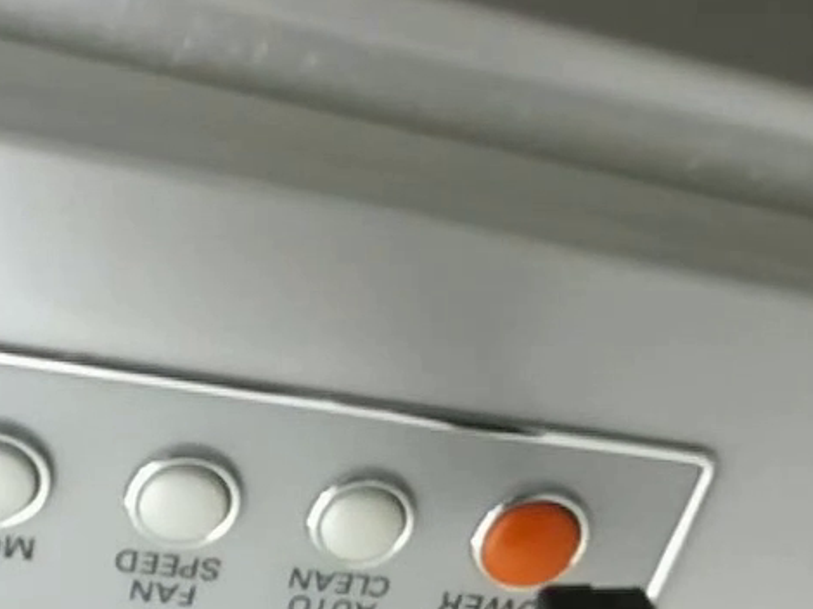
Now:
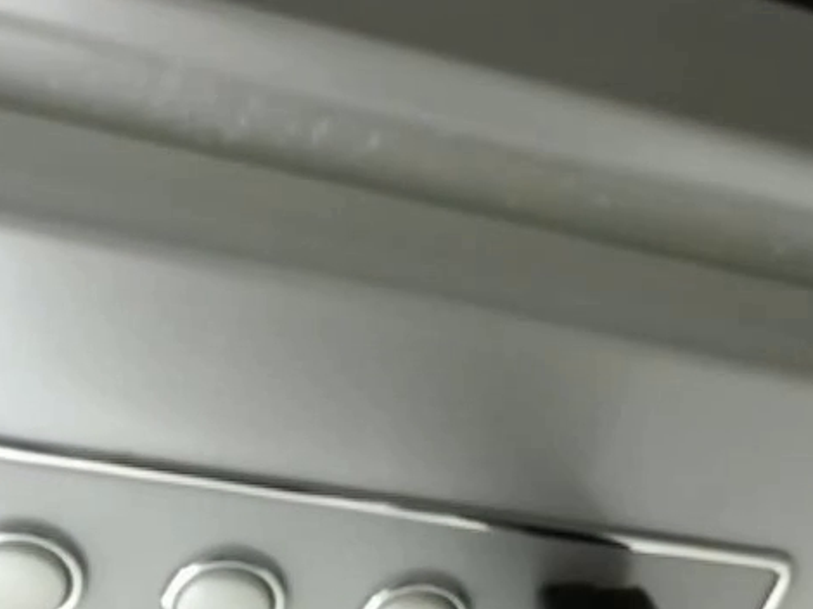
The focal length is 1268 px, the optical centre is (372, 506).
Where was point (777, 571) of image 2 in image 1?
[701, 466]
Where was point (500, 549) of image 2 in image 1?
[441, 445]
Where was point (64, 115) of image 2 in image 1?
[22, 36]
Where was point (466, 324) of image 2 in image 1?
[399, 227]
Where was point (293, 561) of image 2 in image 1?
[246, 458]
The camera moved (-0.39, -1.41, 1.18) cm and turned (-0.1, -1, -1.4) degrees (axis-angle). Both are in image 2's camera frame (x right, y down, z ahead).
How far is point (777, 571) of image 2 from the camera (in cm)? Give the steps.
In image 1: (701, 466)
Lens distortion: small
Without the rotation = (701, 466) rotated by (0.1, 1, 1.4) degrees = (726, 472)
Disparity in y = 472 - 571 = -99 px
Pixels from centre = 472 - 506 = -34 px
Depth = (focal length * move down - pixels from centre * move ahead) / disparity = (1268 * (-1.41) - (-34) * 1.18) / (-99) = (-1787.88 - (-40.12)) / (-99) = -1747.76 / (-99) = 17.7 cm
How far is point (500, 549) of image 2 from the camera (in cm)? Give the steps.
In image 1: (441, 445)
Lens distortion: small
Without the rotation = (441, 445) rotated by (0.1, 1, 1.4) degrees = (465, 445)
Disparity in y = 445 - 549 = -104 px
Pixels from centre = 445 - 506 = -61 px
Depth = (focal length * move down - pixels from centre * move ahead) / disparity = (1268 * (-1.41) - (-61) * 1.18) / (-104) = (-1787.88 - (-71.98)) / (-104) = -1715.9 / (-104) = 16.5 cm
